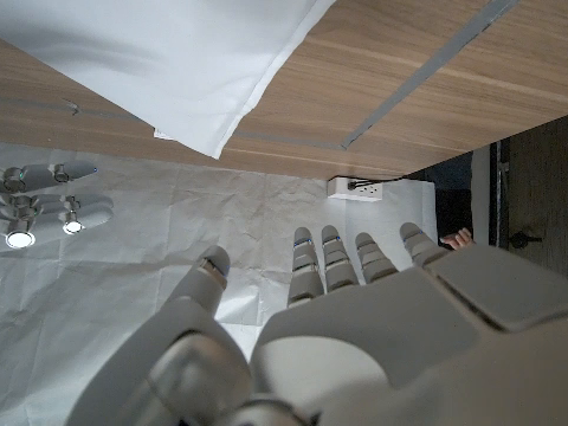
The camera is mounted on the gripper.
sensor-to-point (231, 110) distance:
0.374 m.
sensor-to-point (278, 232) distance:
0.687 m.
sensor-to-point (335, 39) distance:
0.236 m.
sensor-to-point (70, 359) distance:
0.581 m.
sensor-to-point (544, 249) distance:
1.306 m.
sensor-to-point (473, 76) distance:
0.265 m.
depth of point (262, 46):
0.249 m.
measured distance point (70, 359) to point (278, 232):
0.517 m.
